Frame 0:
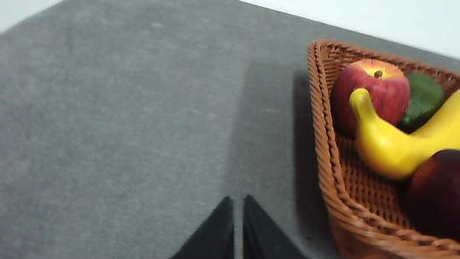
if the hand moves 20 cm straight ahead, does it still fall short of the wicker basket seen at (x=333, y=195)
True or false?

False.

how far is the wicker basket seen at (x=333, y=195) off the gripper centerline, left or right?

Right: 5.4 cm.

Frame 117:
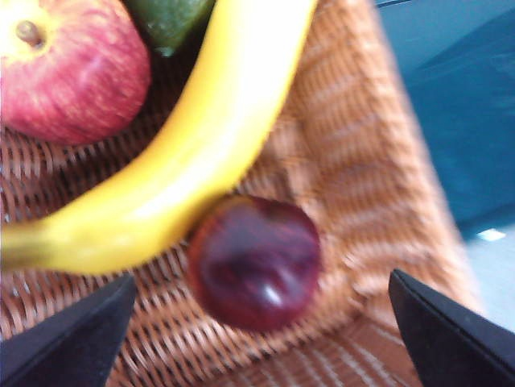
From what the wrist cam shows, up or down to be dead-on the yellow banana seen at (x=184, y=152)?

Up.

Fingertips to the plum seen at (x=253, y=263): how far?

1.5 cm.

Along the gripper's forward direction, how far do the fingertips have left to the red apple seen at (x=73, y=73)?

3.3 cm.

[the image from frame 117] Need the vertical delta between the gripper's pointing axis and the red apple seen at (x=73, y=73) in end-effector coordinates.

Up: 6.5 cm.

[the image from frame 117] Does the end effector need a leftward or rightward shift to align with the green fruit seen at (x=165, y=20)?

Left.

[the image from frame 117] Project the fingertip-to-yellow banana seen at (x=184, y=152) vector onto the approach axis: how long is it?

4.7 cm.

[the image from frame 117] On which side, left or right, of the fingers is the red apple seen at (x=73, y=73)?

Left.

